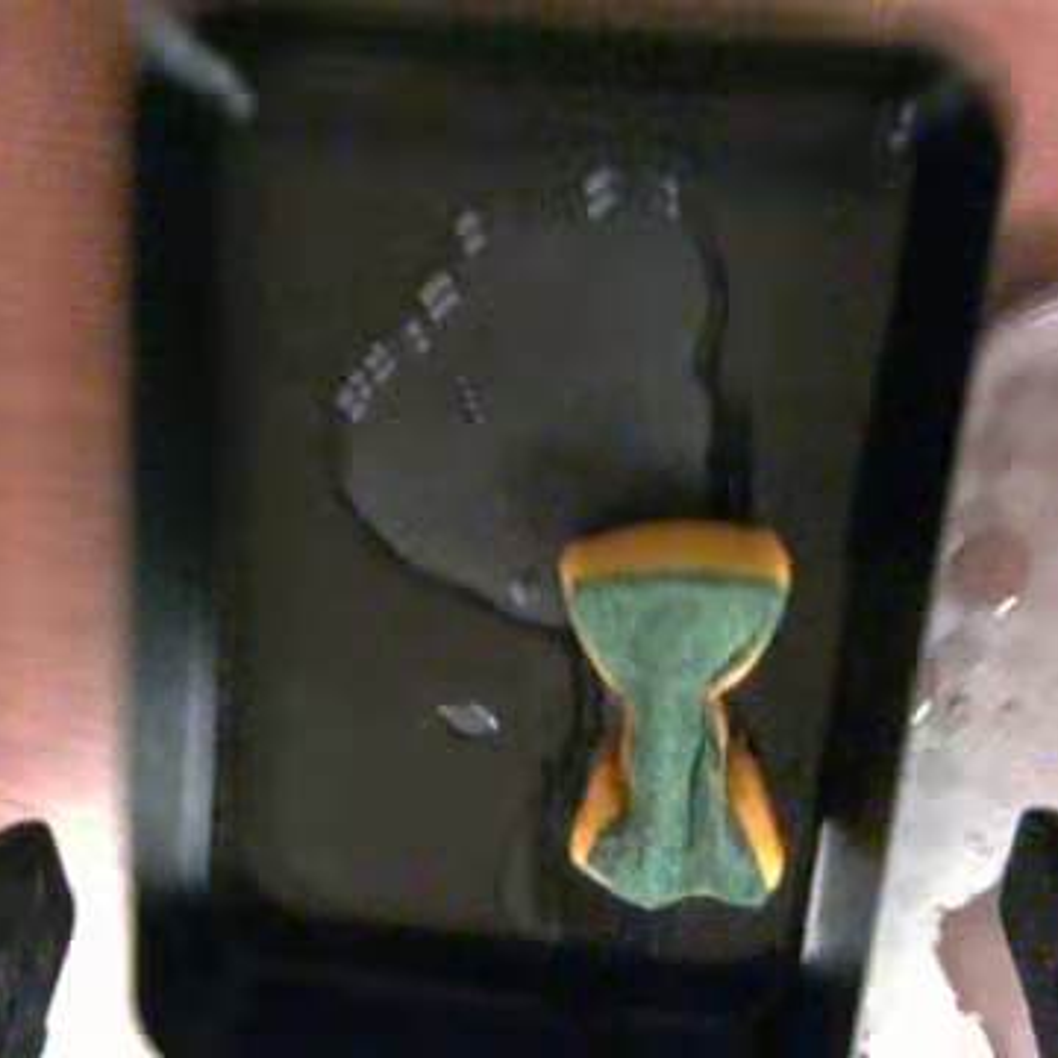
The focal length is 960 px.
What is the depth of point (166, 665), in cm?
25.9
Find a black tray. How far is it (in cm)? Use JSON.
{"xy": [368, 909], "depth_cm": 27.7}
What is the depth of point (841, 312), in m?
0.233
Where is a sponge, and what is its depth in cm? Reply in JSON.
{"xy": [674, 586], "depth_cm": 21.7}
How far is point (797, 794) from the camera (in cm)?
25.8
